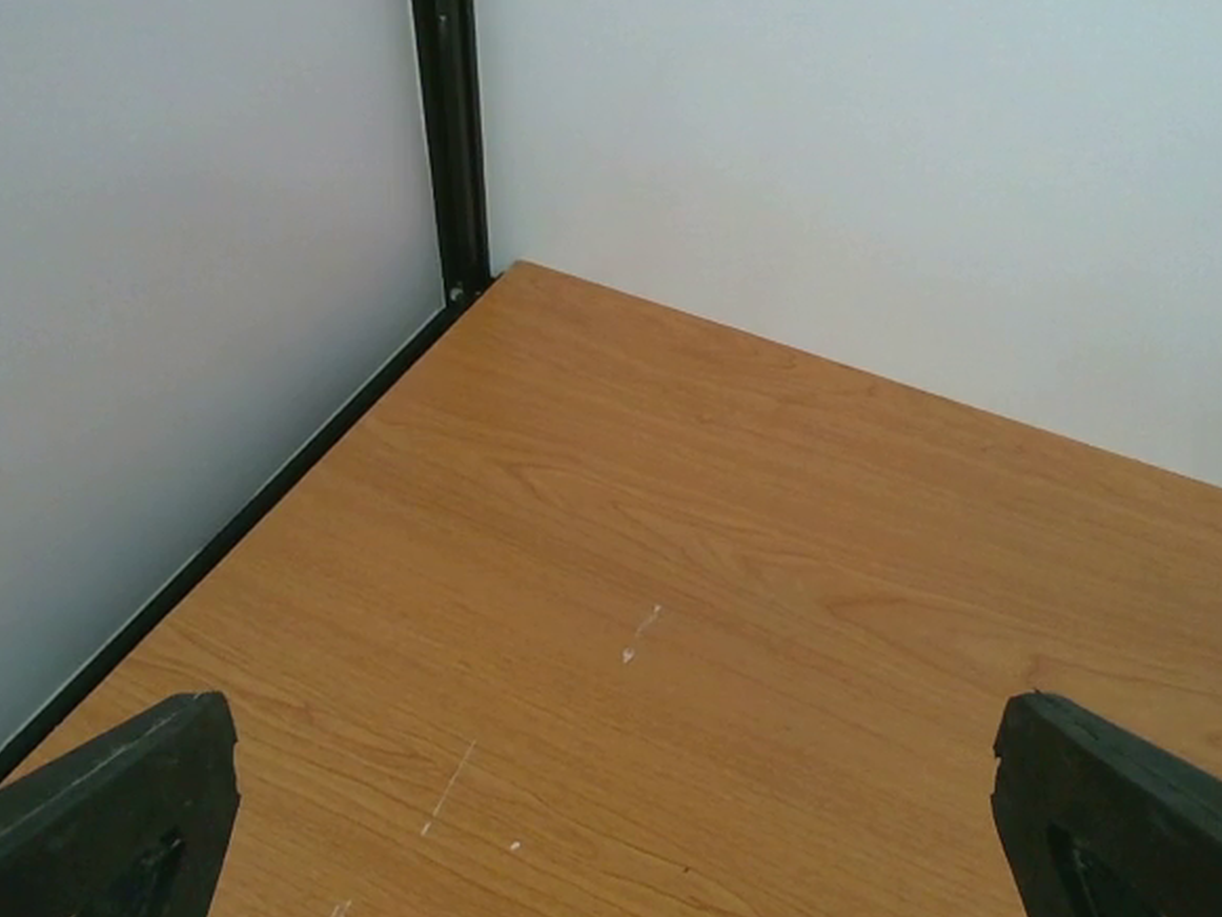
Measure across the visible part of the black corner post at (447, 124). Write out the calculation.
Actual size ≈ 3.8 cm
Opposite edges: (425, 126), (480, 123)
Size in the image = √((480 − 425)² + (126 − 123)²) = 55 px
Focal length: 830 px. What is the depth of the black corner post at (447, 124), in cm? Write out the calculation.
Depth = focal length × actual size ÷ size in the image = 830 × 3.8 ÷ 55 = 57.3 cm
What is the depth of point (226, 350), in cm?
48.2
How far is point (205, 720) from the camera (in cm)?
8.8
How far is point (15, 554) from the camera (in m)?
0.399
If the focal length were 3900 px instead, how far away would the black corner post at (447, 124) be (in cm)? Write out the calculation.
Depth = focal length × actual size ÷ size in the image = 3900 × 3.8 ÷ 55 = 269.5 cm
